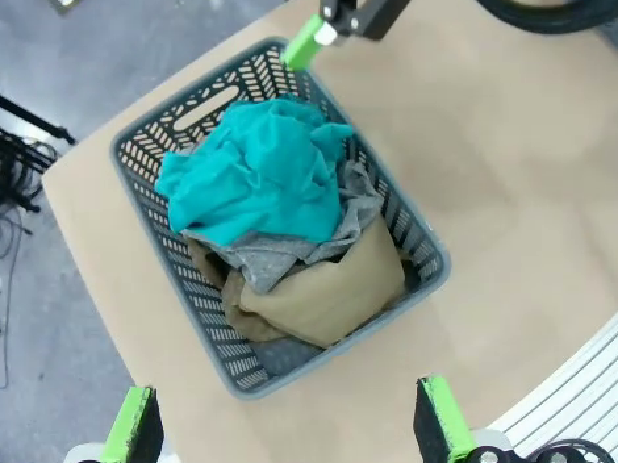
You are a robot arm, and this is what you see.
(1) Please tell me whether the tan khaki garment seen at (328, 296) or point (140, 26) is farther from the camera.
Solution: Point (140, 26) is farther.
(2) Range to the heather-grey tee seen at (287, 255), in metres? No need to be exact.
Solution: The depth is 0.40 m.
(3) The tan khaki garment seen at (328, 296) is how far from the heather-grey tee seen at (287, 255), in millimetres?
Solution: Roughly 56 mm.
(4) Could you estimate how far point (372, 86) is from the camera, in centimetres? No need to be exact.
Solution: I'd say 58 cm.
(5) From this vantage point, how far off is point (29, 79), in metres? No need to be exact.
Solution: 1.73 m.
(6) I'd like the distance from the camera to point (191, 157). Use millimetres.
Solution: 413 mm from the camera.
